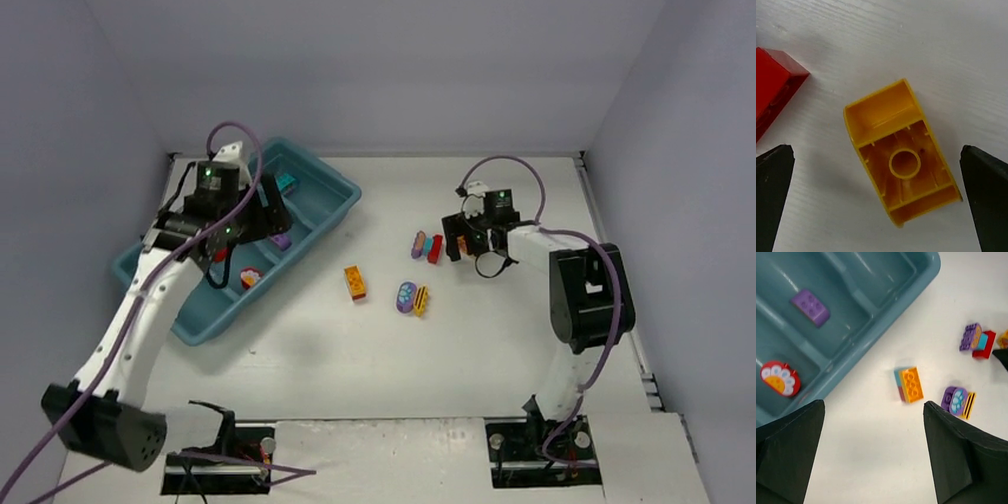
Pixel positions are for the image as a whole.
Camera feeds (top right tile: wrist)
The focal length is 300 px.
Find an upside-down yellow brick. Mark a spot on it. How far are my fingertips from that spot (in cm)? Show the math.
Where the fingertips would meet: pixel (875, 152), depth: about 14.9 cm
Upside-down yellow brick: pixel (899, 153), depth: about 12.8 cm
Ahead = object depth - fingertip depth = 12.8 - 14.9 = -2.1 cm
Right of the fingertips: about 1.1 cm
Down from the fingertips: about -0.2 cm
Distance = sqrt(ahead^2 + right^2 + down^2) = sqrt((-2.1)^2 + 1.1^2 + (-0.2)^2) = 2.4 cm
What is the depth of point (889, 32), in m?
0.156
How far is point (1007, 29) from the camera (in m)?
0.153
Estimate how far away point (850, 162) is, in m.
0.167
